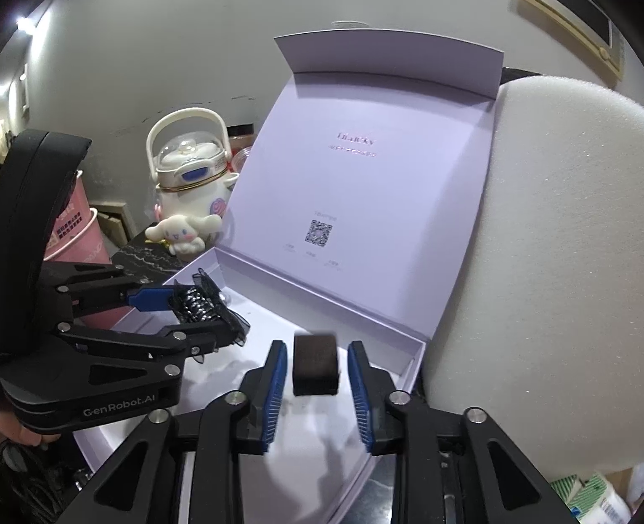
<question>Between the spot at pixel 421,389 and the spot at pixel 482,181, which is at greater depth?</question>
<answer>spot at pixel 421,389</answer>
<question>Between the spot at pixel 490,325 and the spot at pixel 294,259, which is at greater depth?</question>
<answer>spot at pixel 294,259</answer>
<question>Between the spot at pixel 354,333 and the spot at pixel 264,62, which is at greater depth?</question>
<answer>spot at pixel 264,62</answer>
<question>Estimate depth: the spot at pixel 518,426. In metres, please.</question>
<answer>0.101</answer>
